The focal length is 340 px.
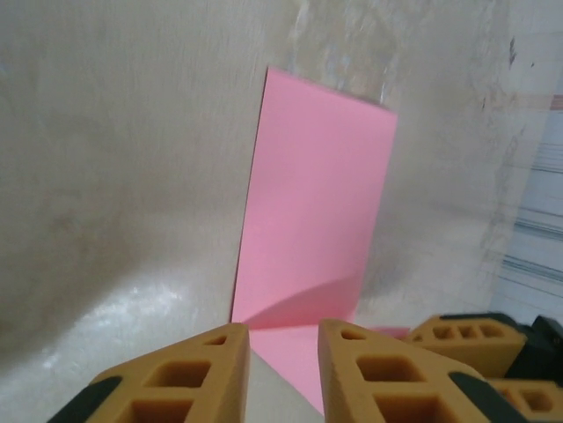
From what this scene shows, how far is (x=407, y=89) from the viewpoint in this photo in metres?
0.193

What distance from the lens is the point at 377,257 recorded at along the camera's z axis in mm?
220

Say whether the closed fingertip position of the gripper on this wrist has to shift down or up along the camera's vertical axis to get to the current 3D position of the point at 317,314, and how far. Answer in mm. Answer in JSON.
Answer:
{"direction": "down", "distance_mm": 22}

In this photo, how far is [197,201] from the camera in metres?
0.110

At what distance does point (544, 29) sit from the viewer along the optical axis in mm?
390

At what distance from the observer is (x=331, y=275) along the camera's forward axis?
18.3 cm

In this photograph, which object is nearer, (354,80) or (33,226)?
(33,226)

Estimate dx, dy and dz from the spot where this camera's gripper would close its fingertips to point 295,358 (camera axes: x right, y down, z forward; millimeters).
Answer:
(8, 43, 83)

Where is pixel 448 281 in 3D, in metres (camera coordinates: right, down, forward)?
(0.181, 0.077, 0.362)

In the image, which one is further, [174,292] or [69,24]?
[174,292]

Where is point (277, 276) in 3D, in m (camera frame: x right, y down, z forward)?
(0.000, 0.029, 0.150)

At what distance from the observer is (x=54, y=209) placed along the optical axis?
8.1 centimetres

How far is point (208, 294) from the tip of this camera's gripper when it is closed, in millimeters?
40

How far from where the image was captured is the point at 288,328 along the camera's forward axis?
16.6 cm

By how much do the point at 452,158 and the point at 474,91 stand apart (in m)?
0.057

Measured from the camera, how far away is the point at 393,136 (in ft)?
0.637

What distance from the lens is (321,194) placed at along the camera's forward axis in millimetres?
158

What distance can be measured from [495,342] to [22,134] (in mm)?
203

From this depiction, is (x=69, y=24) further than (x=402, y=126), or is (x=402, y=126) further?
(x=402, y=126)

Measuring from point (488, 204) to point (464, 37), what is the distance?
243mm

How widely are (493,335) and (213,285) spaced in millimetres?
149

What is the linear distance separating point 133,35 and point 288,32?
56mm

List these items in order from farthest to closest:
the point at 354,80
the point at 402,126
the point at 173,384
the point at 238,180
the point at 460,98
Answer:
the point at 460,98
the point at 402,126
the point at 354,80
the point at 238,180
the point at 173,384

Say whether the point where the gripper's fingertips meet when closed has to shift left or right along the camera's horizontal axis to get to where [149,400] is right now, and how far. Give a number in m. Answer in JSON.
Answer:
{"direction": "left", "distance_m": 0.023}

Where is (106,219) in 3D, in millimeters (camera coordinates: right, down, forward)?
(-46, 3, 91)

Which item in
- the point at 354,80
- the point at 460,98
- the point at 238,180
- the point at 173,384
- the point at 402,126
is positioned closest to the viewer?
the point at 173,384

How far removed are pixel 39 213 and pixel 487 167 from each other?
15.79 inches
